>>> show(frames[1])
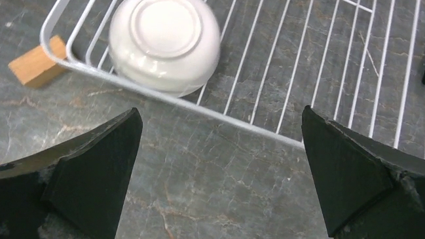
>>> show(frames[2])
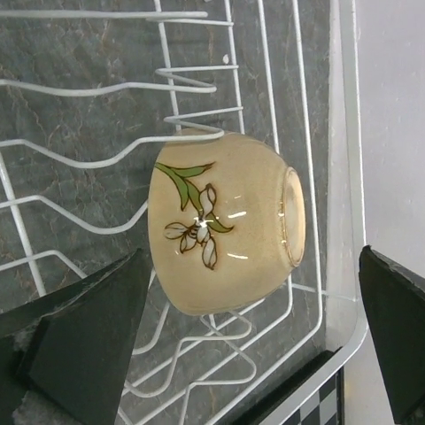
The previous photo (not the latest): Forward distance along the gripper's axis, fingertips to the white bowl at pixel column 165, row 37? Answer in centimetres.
Roughly 9.7 cm
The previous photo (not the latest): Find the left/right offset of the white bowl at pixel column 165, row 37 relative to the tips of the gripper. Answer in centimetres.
4.7 cm to the left
